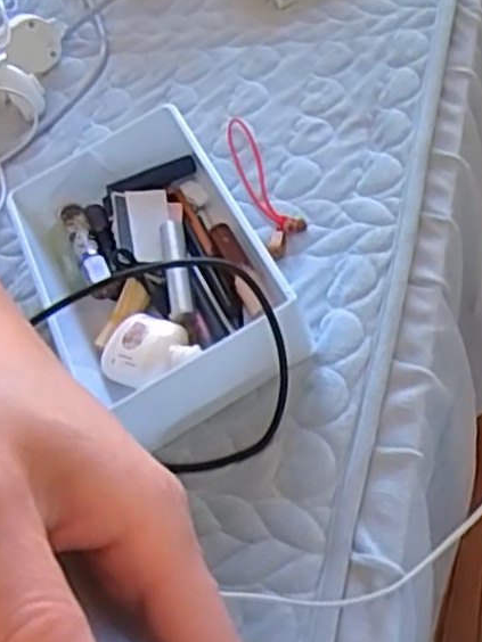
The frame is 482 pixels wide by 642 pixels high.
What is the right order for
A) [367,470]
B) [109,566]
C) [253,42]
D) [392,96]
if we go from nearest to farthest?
[109,566] → [367,470] → [392,96] → [253,42]

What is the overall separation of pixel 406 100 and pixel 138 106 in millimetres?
252

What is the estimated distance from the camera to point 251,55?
0.692 m

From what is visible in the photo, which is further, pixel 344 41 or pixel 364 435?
pixel 344 41

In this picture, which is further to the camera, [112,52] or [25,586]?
[112,52]

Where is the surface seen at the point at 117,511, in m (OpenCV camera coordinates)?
(-0.028, 0.044, 0.193)

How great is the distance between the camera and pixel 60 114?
73.1cm

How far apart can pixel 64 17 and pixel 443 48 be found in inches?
15.69

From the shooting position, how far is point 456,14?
63.9cm

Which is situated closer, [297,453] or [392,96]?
[297,453]

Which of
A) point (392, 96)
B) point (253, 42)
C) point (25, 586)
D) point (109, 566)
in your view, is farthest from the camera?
point (253, 42)

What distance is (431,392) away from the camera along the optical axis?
50.2 centimetres

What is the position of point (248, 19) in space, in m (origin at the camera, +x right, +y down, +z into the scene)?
(0.007, -0.280, 0.721)

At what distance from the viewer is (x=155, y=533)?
19.4 centimetres

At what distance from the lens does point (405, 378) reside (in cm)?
50.2

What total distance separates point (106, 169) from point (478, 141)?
0.968ft

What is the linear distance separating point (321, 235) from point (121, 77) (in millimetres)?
291

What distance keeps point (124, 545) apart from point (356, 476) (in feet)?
0.995

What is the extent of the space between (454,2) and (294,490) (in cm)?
42.7

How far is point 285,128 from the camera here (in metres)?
0.638

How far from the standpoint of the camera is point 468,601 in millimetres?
848

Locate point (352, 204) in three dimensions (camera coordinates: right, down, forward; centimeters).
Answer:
(8.2, -8.6, 57.6)

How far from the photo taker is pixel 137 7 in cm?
77.6
